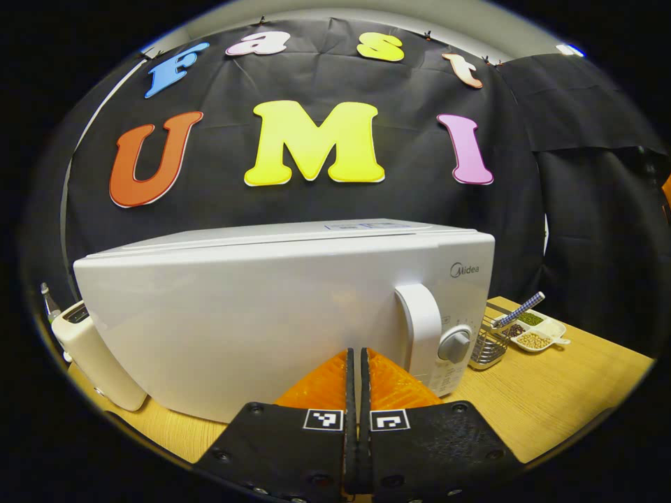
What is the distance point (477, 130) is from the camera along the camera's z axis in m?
0.530

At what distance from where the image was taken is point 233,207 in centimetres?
46.2

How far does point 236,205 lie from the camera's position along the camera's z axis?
1.520 ft

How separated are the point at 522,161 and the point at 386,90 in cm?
59.3

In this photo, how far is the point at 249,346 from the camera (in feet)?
0.435

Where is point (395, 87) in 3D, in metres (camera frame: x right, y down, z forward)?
(0.162, -0.586, 0.500)

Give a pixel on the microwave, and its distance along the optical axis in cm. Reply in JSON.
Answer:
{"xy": [283, 307], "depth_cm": 13.2}

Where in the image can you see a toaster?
(94,352)

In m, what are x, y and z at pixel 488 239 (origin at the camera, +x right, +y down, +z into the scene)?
(0.126, -0.012, 0.155)

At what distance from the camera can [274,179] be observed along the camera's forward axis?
0.478 meters

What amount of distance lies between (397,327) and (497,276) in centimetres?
66.4

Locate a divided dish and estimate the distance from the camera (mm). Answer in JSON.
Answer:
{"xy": [533, 334], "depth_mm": 270}

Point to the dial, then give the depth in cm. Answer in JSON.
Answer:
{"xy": [455, 343], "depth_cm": 16.3}

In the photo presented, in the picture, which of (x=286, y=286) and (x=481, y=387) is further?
(x=481, y=387)

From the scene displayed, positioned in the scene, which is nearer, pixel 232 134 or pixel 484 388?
pixel 484 388

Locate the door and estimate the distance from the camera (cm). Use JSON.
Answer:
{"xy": [248, 328], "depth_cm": 13.0}

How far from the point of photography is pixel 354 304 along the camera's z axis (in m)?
0.140

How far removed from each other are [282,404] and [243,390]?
0.314 feet

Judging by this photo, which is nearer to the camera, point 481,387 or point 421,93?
point 481,387

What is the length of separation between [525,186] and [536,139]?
291mm

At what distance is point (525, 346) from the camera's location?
0.248m

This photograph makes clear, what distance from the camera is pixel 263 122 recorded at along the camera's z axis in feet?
1.480

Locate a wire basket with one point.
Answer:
[489,346]
